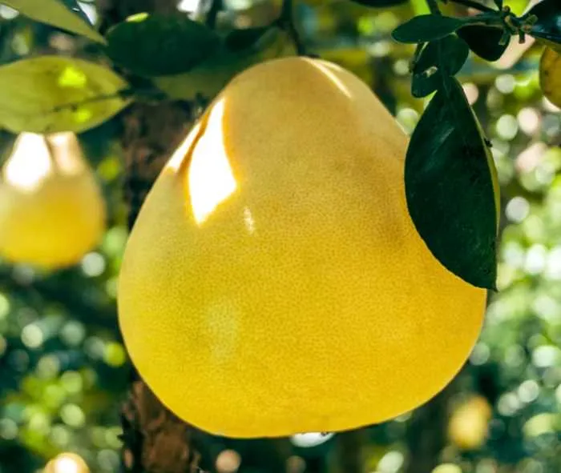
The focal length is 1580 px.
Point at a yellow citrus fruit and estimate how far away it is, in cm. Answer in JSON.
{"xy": [288, 266], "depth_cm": 70.4}
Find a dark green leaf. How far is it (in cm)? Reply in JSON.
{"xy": [453, 186], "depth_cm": 68.8}
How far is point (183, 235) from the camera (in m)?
0.734
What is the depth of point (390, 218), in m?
0.727
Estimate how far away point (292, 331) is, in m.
0.701
